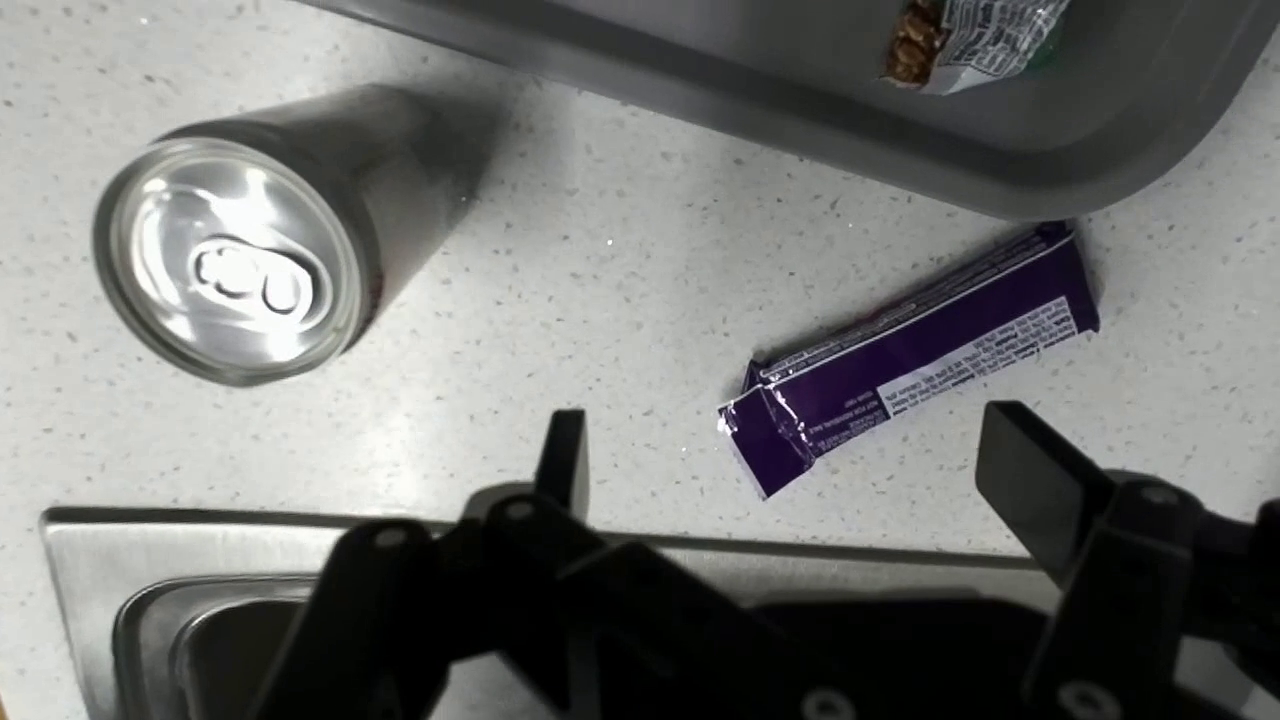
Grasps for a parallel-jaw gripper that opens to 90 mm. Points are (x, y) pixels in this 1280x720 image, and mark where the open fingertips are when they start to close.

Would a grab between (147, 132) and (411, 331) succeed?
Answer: Yes

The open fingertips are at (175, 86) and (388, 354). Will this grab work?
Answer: Yes

